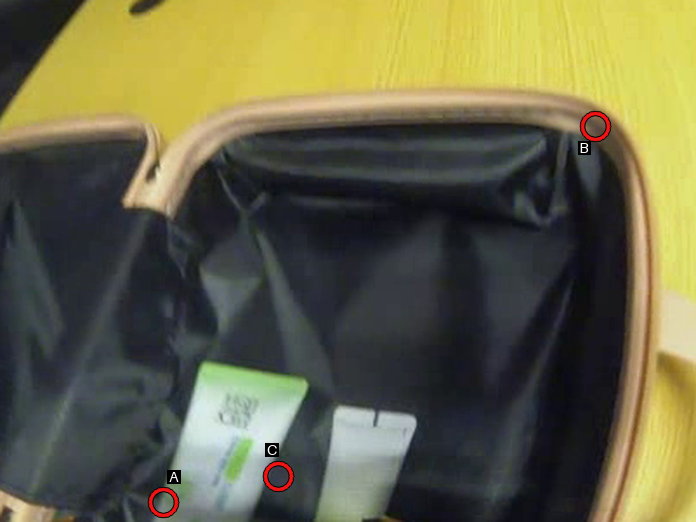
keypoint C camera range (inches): 10
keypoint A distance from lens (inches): 9
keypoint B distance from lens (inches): 8
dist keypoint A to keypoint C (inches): 2
